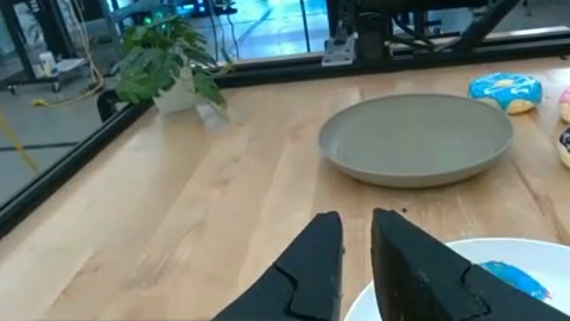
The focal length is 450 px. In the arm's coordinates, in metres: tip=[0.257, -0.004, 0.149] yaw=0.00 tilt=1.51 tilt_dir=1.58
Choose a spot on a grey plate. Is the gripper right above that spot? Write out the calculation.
Grey plate: at (406, 140)
Going straight down, the gripper lands: below the image
Error right in the image: about 0.078 m
Error up in the image: about 0.356 m
Image right, in the arm's axes = (cos(yaw), sin(yaw)) = (cos(0.00), sin(0.00)) = (1.000, 0.000)
Image up, in the arm's axes = (-sin(yaw), cos(yaw)) = (0.000, 1.000)
Move = error right * image right + error up * image up = 0.078 * (1.000, 0.000) + 0.356 * (0.000, 1.000) = (0.078, 0.356) m
New position = tip + move = (0.257, -0.004) + (0.078, 0.356) = (0.335, 0.352) m
Distance to move = sqrt(0.078^2 + 0.356^2) = 0.364 m
Lined up (within 0.02 m)? 0.364 >= 0.02, so no
